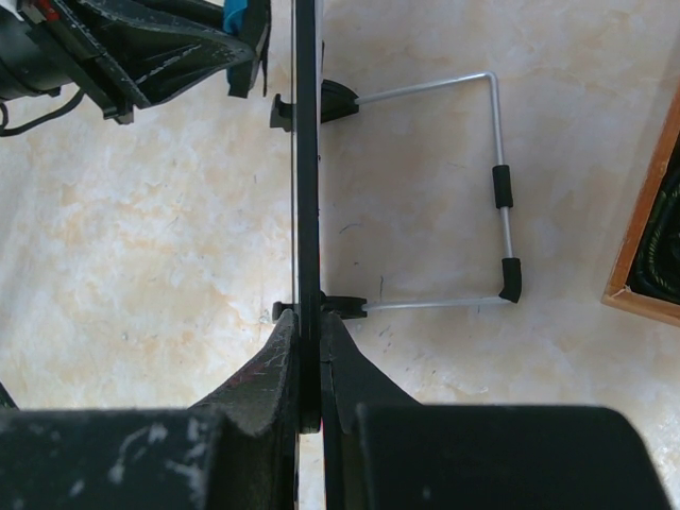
1. Determine the distance from pixel column 663, row 378 to pixel column 591, row 283. Measure in mm. No need to be exact. Reply in plain English.
About 59 mm.
2. How far away does pixel column 186, row 279 sit from the point where this was shot? Measure in mm. No need to be exact. Reply in plain English.
Looks like 415 mm.
3. dist pixel column 524, row 218 to pixel column 186, row 279? Measure in mm. No need to be exact. Reply in plain English.
About 288 mm apart.
4. Pixel column 186, row 222 — depth? Measure in mm. No need to be exact. Reply in plain English.
Depth: 425 mm.
5. distance from pixel column 232, row 196 to pixel column 88, row 283? Measure in mm. No need to be exact. Reply in plain English.
Straight line: 210 mm.
6. Depth estimate for pixel column 524, row 218, please. Measure in mm. No need to be exact. Reply in plain English.
Maybe 284 mm.
